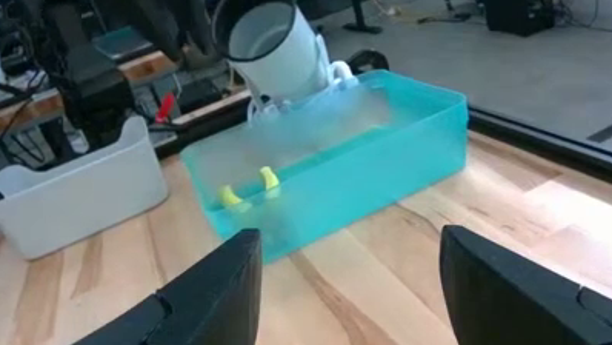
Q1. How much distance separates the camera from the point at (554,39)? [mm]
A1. 3146 mm

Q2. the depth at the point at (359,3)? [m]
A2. 4.501 m

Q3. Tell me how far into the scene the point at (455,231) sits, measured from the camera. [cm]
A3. 10.7 cm

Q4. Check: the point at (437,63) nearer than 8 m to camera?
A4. yes

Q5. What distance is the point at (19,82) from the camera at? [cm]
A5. 172.5 cm

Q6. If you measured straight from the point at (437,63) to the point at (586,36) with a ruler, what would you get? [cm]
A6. 91.0 cm

